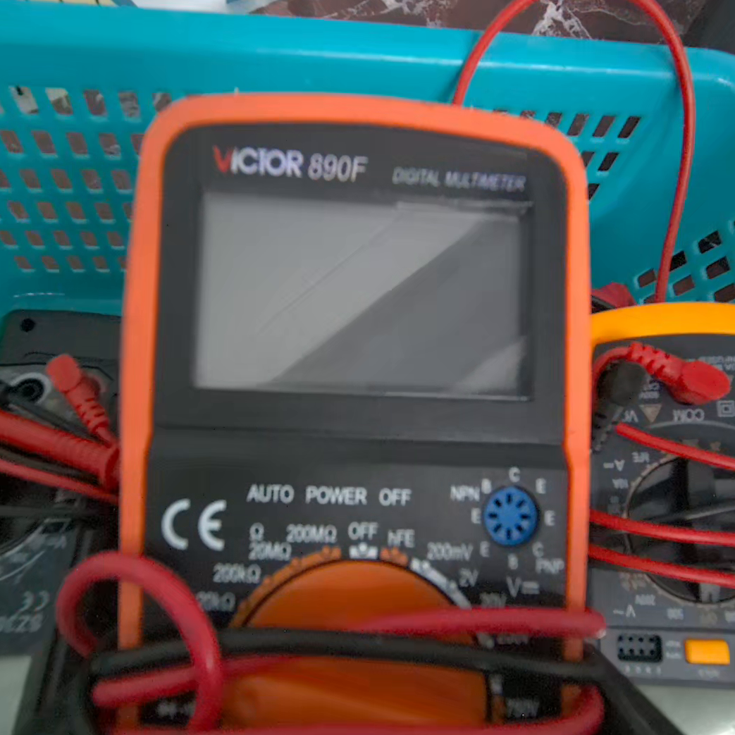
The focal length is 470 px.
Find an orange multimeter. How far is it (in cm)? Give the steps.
Position in the image: (358, 342)
Edge pixels: (122, 357), (588, 367)
Apparent span = √((588 − 122)² + (367 − 357)²) = 466 px
Actual span ≈ 7.7 cm
Distance = focal length × actual span / apparent span = 470 × 7.7 / 466 = 7.8 cm
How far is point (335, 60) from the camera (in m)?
0.150
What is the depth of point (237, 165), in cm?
7.8
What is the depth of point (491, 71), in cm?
15.7
